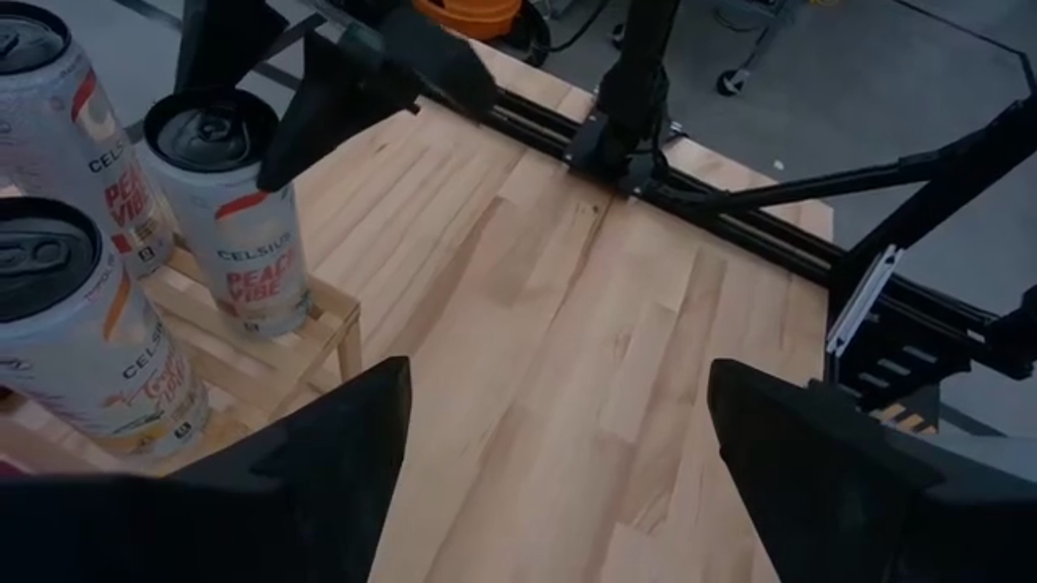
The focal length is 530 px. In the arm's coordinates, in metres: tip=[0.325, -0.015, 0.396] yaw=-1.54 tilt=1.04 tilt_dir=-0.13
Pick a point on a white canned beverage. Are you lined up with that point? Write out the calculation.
White canned beverage: at (70, 162)
Going straight down, the gripper lands: below the picture
Gap right in the picture ≈ -0.212 m
Gap up in the picture ≈ 0.162 m
Picture right, in the arm's axes = (cos(yaw), sin(yaw)) = (cos(-1.54), sin(-1.54)) = (0.031, -1.000)
Picture up, in the arm's axes = (-sin(yaw), cos(yaw)) = (1.000, 0.031)
Move = gap right × picture right + gap up × picture up = -0.212 × (0.031, -1.000) + 0.162 × (1.000, 0.031) = (0.155, 0.217) m
Target = tip + move = (0.325, -0.015) + (0.155, 0.217) = (0.480, 0.202) m
Length of the move = √(0.155² + 0.217²) = 0.267 m
Lined up (within 0.02 m)? 0.267 ≥ 0.02, so no
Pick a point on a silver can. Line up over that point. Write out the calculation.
Silver can: at (211, 128)
Going straight down, the gripper lands: below the picture
Gap right in the picture ≈ -0.133 m
Gap up in the picture ≈ 0.149 m
Picture right, in the arm's axes = (cos(yaw), sin(yaw)) = (cos(-1.54), sin(-1.54)) = (0.031, -1.000)
Picture up, in the arm's axes = (-sin(yaw), cos(yaw)) = (1.000, 0.031)
Move = gap right × picture right + gap up × picture up = -0.133 × (0.031, -1.000) + 0.149 × (1.000, 0.031) = (0.145, 0.138) m
Target = tip + move = (0.325, -0.015) + (0.145, 0.138) = (0.470, 0.123) m
Length of the move = √(0.145² + 0.138²) = 0.200 m
Lined up already (within 0.02 m)? 0.200 ≥ 0.02, so no
